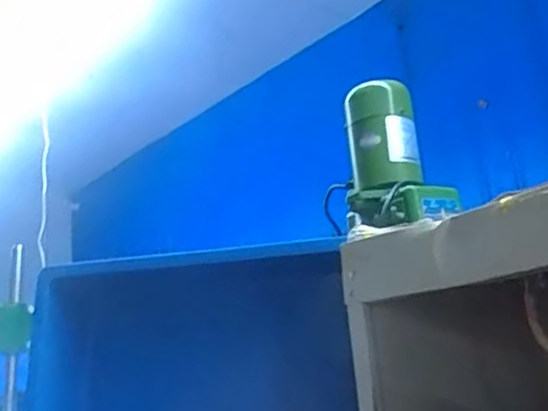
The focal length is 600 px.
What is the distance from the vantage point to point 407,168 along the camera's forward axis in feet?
2.99

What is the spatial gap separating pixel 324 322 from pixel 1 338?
1021mm

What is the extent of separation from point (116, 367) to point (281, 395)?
0.911 feet

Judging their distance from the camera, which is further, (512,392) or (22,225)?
(22,225)

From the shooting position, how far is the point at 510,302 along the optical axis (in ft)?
2.00

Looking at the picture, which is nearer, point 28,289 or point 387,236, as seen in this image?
point 387,236

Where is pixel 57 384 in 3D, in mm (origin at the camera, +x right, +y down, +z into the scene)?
(-349, 289, 965)

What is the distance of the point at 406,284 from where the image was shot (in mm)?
526

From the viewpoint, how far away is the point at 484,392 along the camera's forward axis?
630 mm

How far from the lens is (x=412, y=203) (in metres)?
0.84

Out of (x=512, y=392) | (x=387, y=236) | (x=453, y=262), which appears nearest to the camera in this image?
(x=453, y=262)

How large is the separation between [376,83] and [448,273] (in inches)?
22.08

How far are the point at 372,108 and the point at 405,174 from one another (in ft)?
0.42

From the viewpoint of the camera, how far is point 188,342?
0.93 metres

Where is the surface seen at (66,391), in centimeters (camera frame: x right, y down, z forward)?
(-33.2, 29.7, 95.7)

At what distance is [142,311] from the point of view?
3.170 feet

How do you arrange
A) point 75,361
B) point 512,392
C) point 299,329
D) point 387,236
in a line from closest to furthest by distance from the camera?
point 387,236
point 512,392
point 299,329
point 75,361

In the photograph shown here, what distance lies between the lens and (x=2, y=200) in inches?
67.29

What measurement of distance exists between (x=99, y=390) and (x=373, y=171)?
0.56 metres

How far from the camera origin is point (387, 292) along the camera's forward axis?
541mm

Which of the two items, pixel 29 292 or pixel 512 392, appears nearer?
pixel 512 392

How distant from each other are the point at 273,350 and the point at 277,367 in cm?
2.7

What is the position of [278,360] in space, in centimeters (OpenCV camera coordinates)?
(0.7, 22.8, 87.6)
